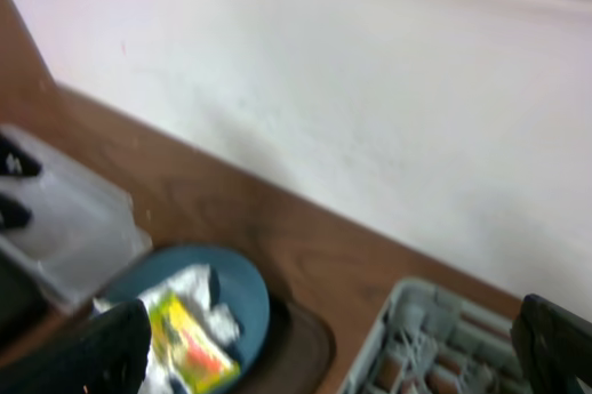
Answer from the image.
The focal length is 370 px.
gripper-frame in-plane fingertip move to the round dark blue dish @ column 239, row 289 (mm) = left by 115, down by 245
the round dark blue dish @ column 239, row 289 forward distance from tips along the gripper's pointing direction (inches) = 12.5
